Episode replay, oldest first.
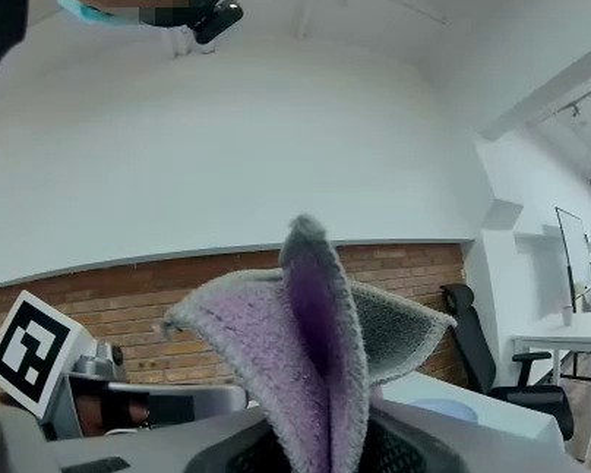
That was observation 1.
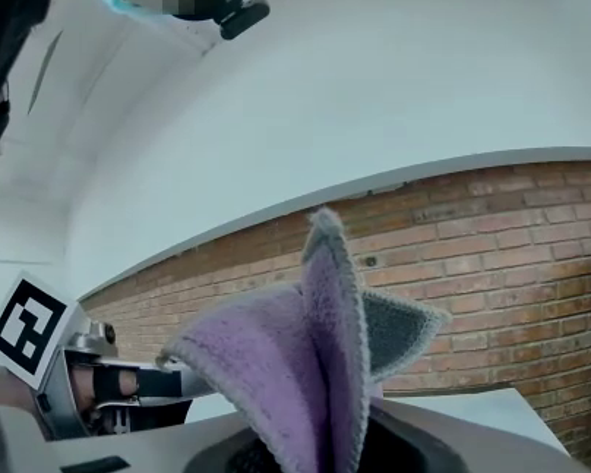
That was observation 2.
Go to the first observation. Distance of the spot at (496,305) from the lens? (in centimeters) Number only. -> 93.9
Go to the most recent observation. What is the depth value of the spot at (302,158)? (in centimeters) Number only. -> 72.0
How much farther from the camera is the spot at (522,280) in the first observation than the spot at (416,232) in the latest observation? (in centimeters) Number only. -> 39.7
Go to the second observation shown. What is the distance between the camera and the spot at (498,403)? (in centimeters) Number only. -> 30.2
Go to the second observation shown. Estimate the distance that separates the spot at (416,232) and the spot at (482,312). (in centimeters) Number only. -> 32.1
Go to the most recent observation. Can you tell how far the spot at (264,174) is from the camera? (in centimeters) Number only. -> 78.5
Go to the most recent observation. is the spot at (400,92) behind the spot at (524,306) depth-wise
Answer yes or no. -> yes
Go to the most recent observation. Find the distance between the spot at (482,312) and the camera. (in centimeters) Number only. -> 47.6
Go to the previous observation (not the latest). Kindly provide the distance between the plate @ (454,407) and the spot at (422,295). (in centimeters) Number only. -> 76.9
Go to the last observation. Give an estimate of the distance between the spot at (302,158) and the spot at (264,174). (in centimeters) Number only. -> 14.7
